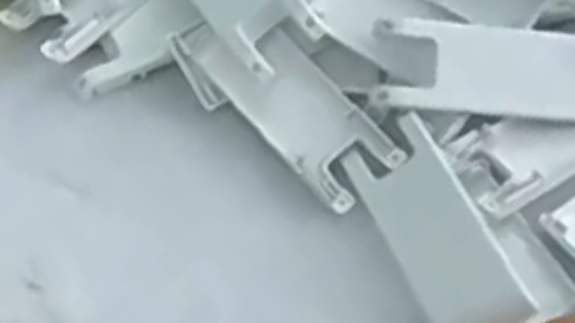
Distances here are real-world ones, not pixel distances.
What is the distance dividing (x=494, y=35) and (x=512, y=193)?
0.231 feet

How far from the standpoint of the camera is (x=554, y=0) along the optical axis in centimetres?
51.3

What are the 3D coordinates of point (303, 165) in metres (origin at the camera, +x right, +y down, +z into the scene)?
(0.007, 0.002, 0.494)

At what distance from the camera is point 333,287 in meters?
0.48

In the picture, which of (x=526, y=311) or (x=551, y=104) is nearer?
(x=526, y=311)

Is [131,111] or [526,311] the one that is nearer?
[526,311]

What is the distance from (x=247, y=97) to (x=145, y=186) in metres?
0.06

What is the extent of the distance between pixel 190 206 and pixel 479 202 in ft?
0.40

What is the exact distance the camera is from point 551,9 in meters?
0.51

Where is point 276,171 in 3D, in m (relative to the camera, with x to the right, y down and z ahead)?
(-0.005, 0.004, 0.499)

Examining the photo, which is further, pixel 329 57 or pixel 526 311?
pixel 329 57

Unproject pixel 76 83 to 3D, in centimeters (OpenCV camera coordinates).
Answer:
(-9.5, -3.5, 51.2)

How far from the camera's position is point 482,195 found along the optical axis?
1.585ft

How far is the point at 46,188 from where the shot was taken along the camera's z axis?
0.49m

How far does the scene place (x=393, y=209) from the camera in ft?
1.58

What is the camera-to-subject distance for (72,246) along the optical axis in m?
0.48

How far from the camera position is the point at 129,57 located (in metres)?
0.51

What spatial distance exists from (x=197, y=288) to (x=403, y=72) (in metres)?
0.13

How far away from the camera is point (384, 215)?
19.05 inches

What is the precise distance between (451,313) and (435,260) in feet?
0.07

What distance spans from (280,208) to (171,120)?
0.06 metres
